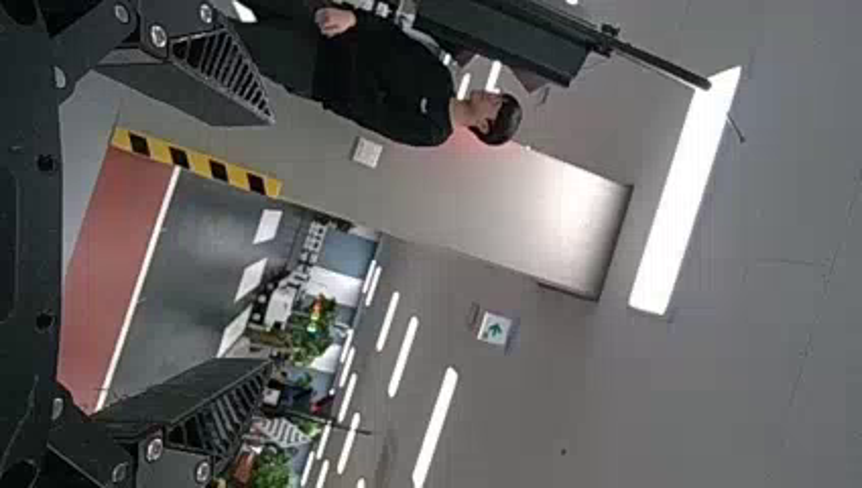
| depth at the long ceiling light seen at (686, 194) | 2.116 m |
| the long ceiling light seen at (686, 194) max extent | 1.227 m |
